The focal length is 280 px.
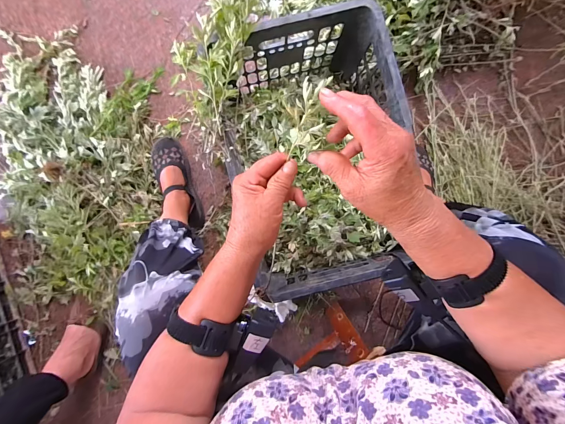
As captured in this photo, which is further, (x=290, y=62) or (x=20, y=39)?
(x=20, y=39)

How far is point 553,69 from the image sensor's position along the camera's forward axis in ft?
2.605

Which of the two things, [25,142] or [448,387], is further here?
[25,142]

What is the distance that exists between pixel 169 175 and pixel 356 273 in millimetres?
487

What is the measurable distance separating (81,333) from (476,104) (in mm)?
1192

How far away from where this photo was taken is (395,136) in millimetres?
236

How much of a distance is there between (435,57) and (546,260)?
1.988ft

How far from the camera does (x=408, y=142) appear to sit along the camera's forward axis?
0.239 m

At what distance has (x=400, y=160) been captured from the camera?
0.233 metres

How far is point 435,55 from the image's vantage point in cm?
72.5

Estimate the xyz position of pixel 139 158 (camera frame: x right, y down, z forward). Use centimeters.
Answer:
(-37.9, -14.2, 74.5)

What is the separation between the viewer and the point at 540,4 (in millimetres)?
792

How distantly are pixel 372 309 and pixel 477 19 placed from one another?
78.7 centimetres

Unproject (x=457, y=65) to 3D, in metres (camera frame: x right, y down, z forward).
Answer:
(0.479, -0.403, 0.779)

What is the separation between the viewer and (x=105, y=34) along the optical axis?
76.5cm

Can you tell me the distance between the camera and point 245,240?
0.291 m

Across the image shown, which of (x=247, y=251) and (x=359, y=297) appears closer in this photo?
(x=247, y=251)

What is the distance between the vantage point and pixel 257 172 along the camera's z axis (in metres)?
0.293

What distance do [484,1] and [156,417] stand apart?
1023mm

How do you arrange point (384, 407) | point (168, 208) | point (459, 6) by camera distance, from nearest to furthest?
point (384, 407)
point (168, 208)
point (459, 6)

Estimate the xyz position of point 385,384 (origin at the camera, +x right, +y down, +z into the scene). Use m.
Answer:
(0.097, 0.162, 0.269)

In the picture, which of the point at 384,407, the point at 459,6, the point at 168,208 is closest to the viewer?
the point at 384,407

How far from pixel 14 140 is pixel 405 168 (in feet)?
2.955
